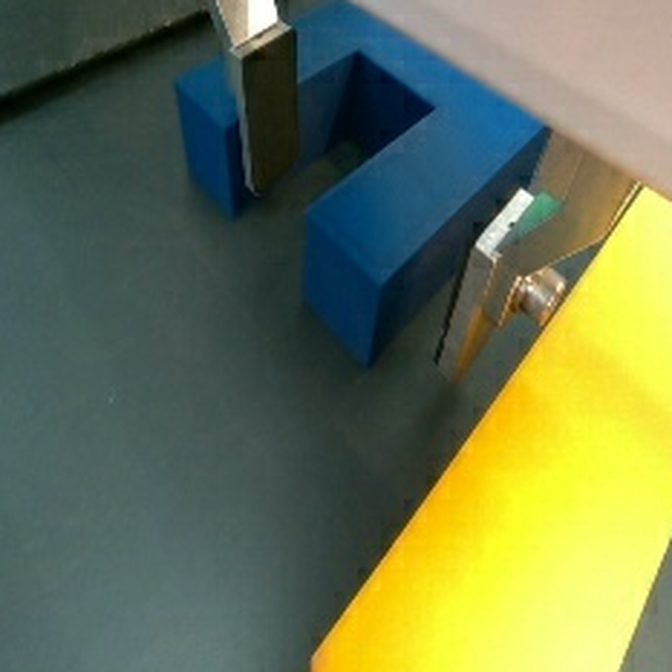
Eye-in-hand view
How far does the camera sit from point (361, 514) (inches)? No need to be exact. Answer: It's 5 in away.
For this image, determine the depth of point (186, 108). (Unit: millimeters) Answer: It's about 162 mm away.
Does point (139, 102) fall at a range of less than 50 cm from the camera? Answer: Yes.
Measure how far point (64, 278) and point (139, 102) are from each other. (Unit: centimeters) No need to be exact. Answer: roughly 8 cm
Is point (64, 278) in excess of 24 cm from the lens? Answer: No.
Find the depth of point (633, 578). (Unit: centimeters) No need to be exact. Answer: Its depth is about 8 cm.
